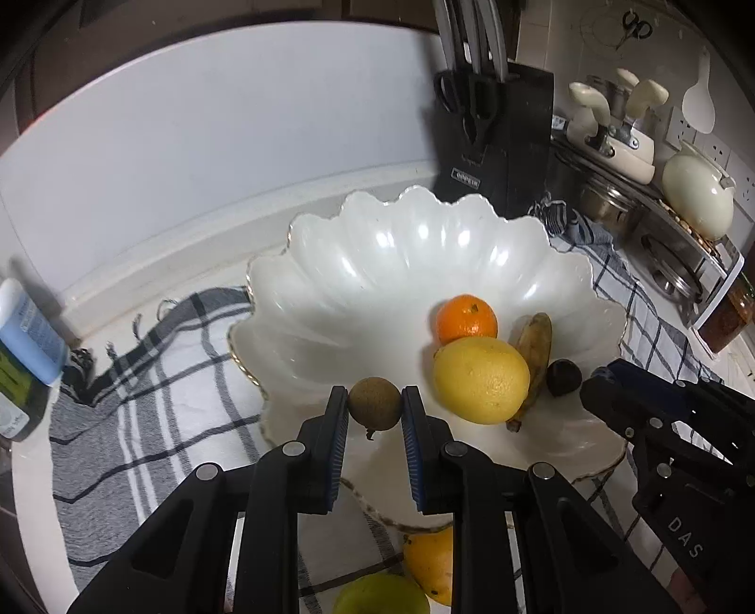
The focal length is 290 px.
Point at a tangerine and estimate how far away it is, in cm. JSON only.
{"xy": [466, 322], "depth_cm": 19.5}
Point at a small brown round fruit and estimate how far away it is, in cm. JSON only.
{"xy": [373, 403], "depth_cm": 11.0}
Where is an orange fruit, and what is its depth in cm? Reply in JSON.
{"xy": [427, 562], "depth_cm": 10.7}
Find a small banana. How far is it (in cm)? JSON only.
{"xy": [535, 350], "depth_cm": 19.0}
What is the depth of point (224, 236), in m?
0.268
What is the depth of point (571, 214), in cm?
33.6
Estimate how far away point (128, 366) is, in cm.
18.5
